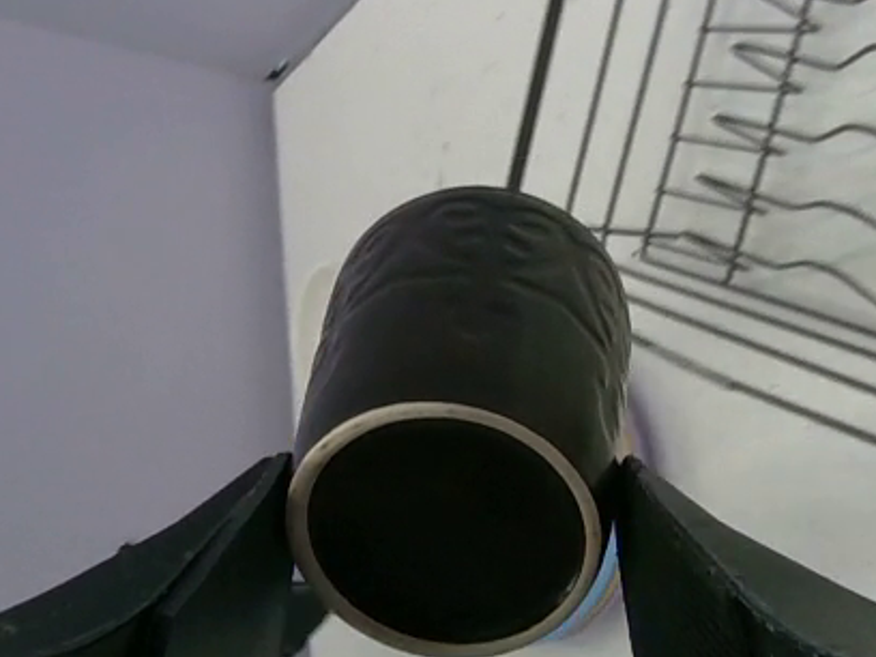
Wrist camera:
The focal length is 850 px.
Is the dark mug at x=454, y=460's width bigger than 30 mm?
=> yes
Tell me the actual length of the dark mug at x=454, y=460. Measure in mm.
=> 82 mm
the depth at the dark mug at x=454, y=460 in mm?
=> 125 mm
